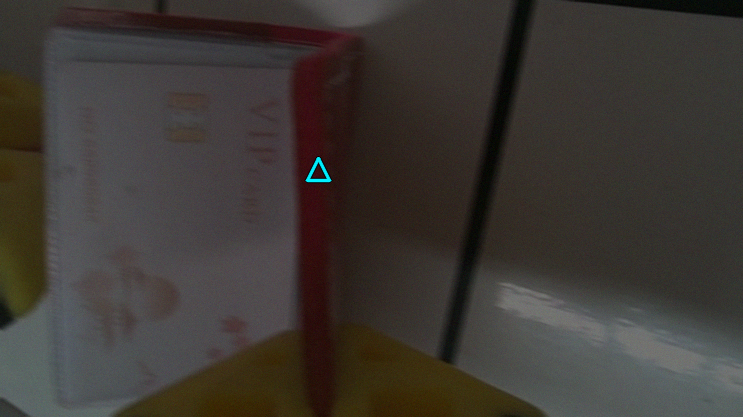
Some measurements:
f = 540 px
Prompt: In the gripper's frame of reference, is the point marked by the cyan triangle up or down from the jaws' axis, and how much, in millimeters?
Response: Up 40 millimeters.

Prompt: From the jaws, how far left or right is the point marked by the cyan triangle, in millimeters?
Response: Left 1 millimeter.

